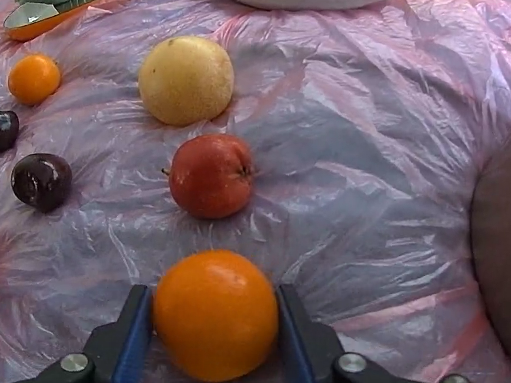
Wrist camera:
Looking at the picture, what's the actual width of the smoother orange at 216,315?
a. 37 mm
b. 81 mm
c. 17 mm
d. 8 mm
a.
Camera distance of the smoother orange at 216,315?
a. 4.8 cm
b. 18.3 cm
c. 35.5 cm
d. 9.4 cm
d.
